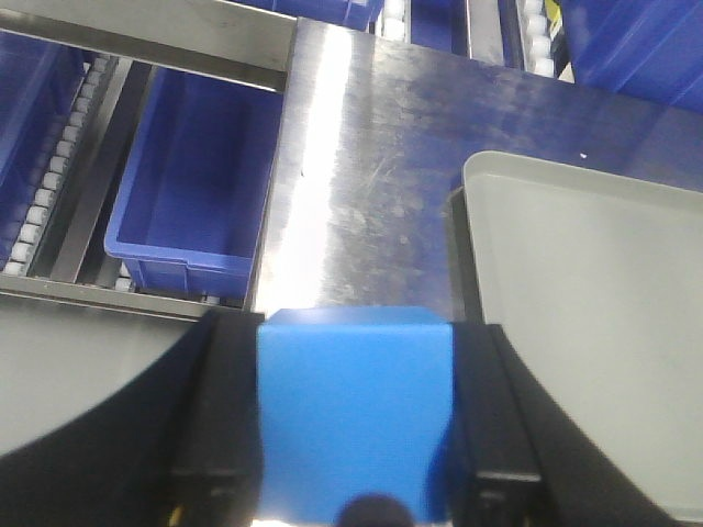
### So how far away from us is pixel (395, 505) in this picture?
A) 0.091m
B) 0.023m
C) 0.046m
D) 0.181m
A

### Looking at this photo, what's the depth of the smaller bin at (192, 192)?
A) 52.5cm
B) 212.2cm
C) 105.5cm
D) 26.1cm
C

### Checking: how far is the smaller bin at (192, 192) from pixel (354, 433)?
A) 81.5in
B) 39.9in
B

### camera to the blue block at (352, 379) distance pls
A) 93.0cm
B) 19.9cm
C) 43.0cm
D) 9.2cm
D

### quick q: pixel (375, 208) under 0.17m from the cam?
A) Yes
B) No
B

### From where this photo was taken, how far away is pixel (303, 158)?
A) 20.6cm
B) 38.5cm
B

